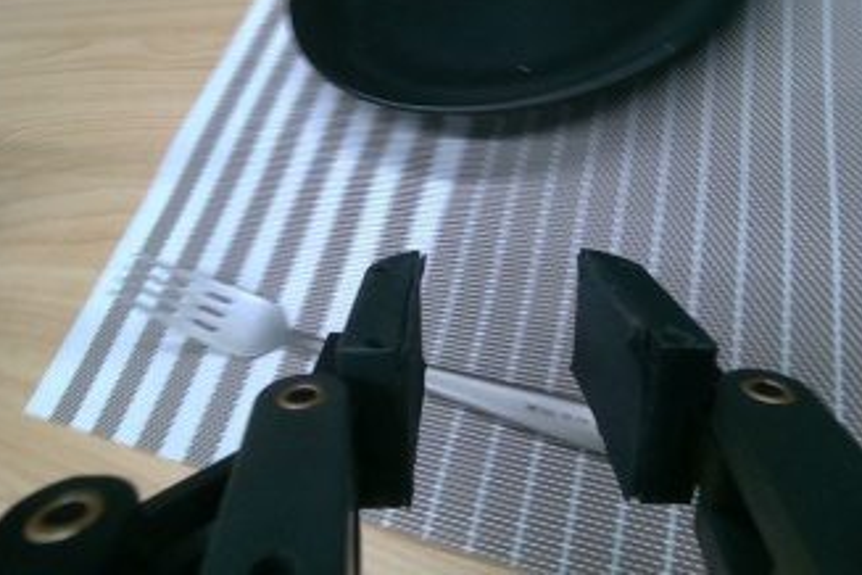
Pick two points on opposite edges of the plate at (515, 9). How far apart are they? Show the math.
Real size ≈ 17.2 cm
Edge pixels: (293, 27), (713, 27)
Size in the image = 713 - 293 = 420 px
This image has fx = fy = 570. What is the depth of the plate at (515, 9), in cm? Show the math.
Depth = focal length × real size / size in the image = 570 × 17.2 / 420 = 23.3 cm
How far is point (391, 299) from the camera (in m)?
0.09
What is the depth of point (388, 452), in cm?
7.7
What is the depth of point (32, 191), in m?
0.29
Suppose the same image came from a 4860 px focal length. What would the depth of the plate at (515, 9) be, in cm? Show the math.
Depth = focal length × real size / size in the image = 4860 × 17.2 / 420 = 199.0 cm
